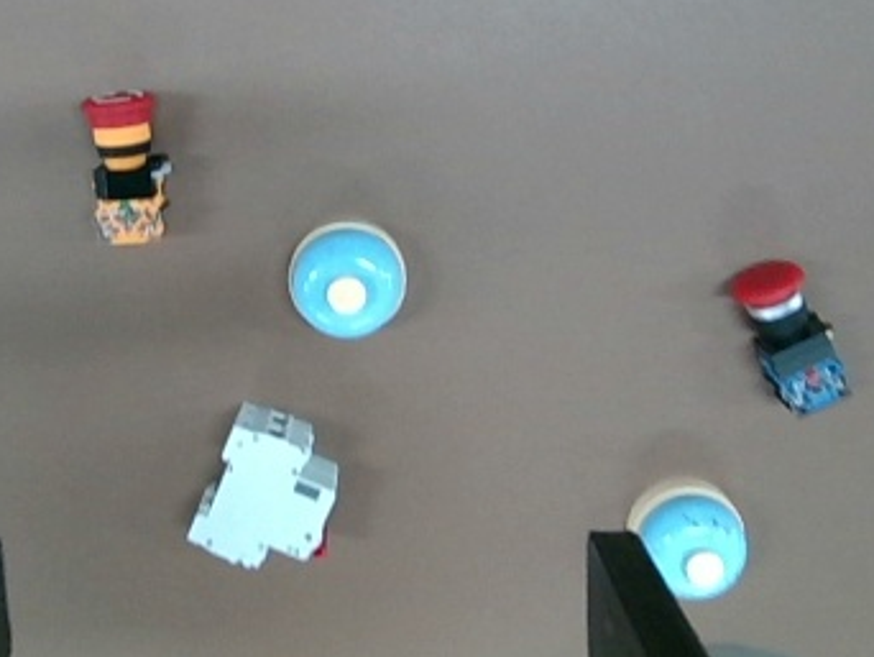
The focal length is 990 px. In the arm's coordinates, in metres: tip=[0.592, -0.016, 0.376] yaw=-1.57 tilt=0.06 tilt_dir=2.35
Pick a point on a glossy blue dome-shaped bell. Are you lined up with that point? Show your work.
Glossy blue dome-shaped bell: pixel (346, 272)
Spot straight below the gripper: (366, 189)
Gap right in the picture ~ -0.010 m
Gap up in the picture ~ -0.037 m
Picture right, in the arm's axes = (cos(yaw), sin(yaw)) = (cos(-1.57), sin(-1.57)) = (0.001, -1.000)
Picture up, in the arm's axes = (-sin(yaw), cos(yaw)) = (1.000, 0.001)
Move = gap right * picture right + gap up * picture up = -0.010 * (0.001, -1.000) + (-0.037) * (1.000, 0.001) = (-0.037, 0.010) m
New position = tip + move = (0.592, -0.016) + (-0.037, 0.010) = (0.555, -0.006) m
Distance to move = sqrt((-0.037)**2 + 0.010**2) = 0.038 m
Lined up (within 0.02 m)? 0.038 >= 0.02, so no
